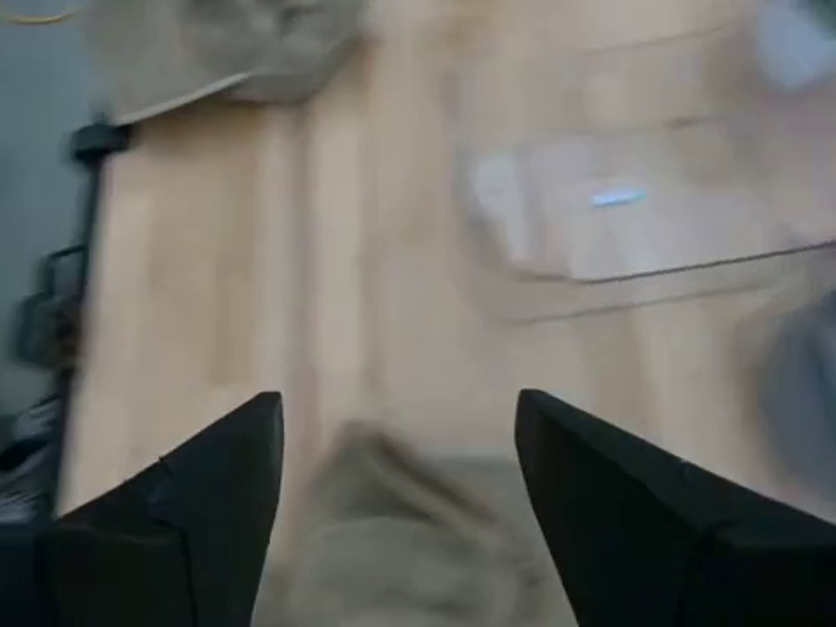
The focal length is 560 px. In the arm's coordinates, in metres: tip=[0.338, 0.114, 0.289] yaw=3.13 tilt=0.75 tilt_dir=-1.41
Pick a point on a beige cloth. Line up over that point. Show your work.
Beige cloth: pixel (418, 551)
Going straight down, the gripper lands at: (425, 497)
Gap right in the image: about -0.007 m
Gap up in the image: about -0.031 m
Image right, in the arm's axes = (cos(yaw), sin(yaw)) = (cos(3.13), sin(3.13)) = (-1.000, 0.012)
Image up, in the arm's axes = (-sin(yaw), cos(yaw)) = (-0.012, -1.000)
Move = gap right * image right + gap up * image up = -0.007 * (-1.000, 0.012) + (-0.031) * (-0.012, -1.000) = (0.007, 0.031) m
New position = tip + move = (0.338, 0.114) + (0.007, 0.031) = (0.345, 0.145) m
Distance to move = sqrt(0.007^2 + 0.031^2) = 0.032 m
Lined up to begin with (within 0.02 m)? 0.032 >= 0.02, so no
